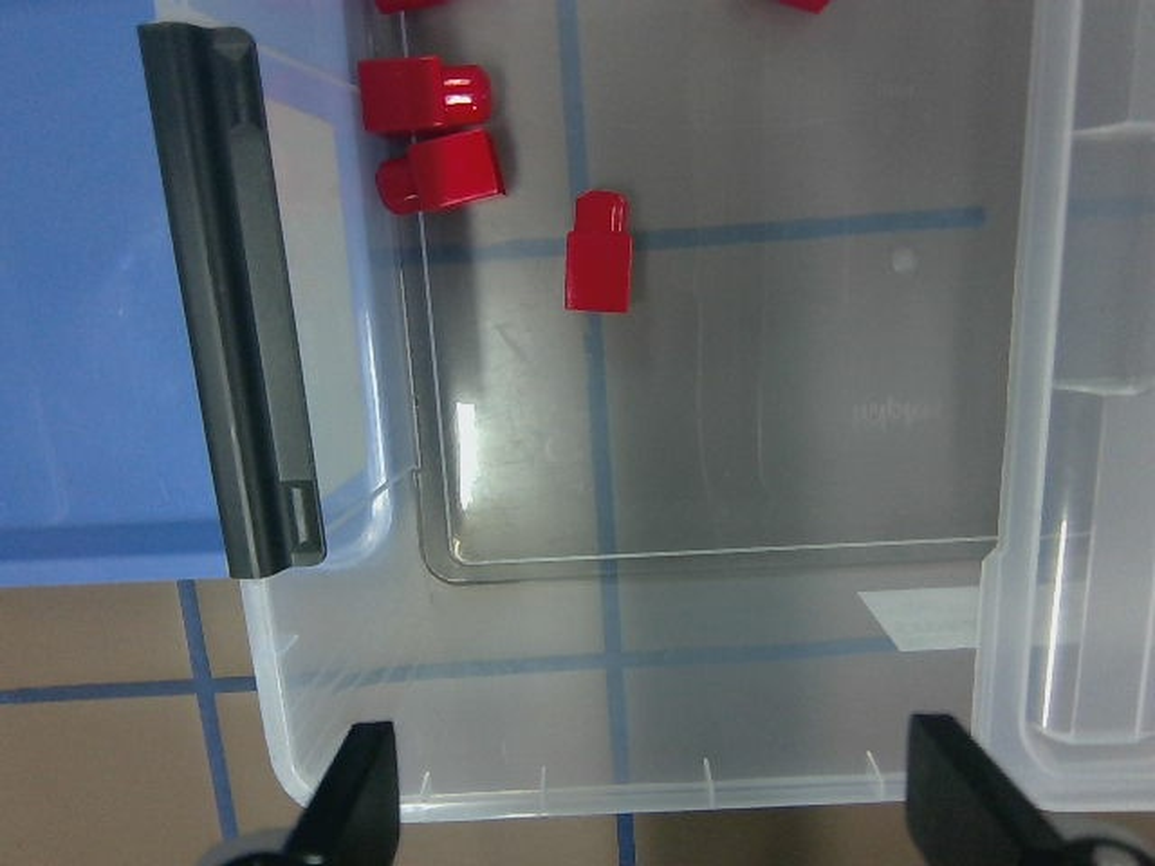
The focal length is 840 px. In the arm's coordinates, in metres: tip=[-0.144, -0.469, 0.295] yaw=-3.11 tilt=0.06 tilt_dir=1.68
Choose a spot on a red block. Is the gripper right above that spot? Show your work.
Red block: pixel (600, 244)
Where the gripper would land: (606, 448)
Error right in the image ≈ -0.002 m
Error up in the image ≈ 0.105 m
Image right, in the arm's axes = (cos(yaw), sin(yaw)) = (cos(-3.11), sin(-3.11)) = (-1.000, -0.032)
Image up, in the arm's axes = (-sin(yaw), cos(yaw)) = (0.032, -1.000)
Move = error right * image right + error up * image up = -0.002 * (-1.000, -0.032) + 0.105 * (0.032, -1.000) = (0.005, -0.105) m
Goal = tip + move = (-0.144, -0.469) + (0.005, -0.105) = (-0.139, -0.574) m
Length of the move = sqrt(0.005^2 + (-0.105)^2) = 0.105 m
Lined up (within 0.02 m)? 0.105 >= 0.02, so no
